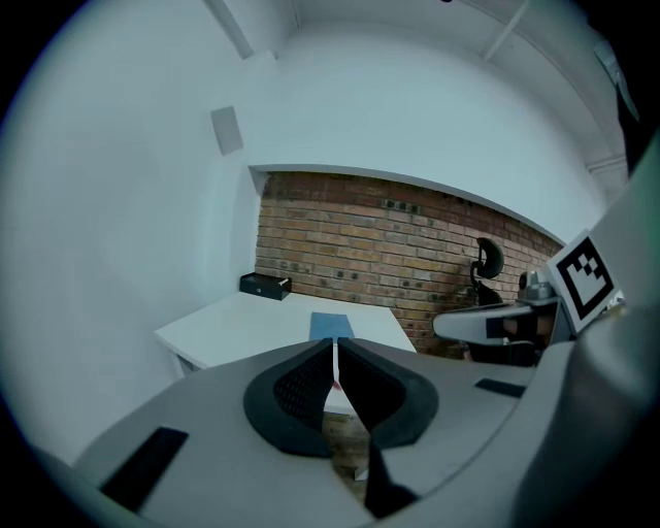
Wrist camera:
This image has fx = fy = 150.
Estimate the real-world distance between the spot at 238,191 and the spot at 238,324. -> 61 cm
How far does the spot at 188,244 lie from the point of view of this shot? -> 55 cm
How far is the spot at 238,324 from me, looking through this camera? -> 47 cm
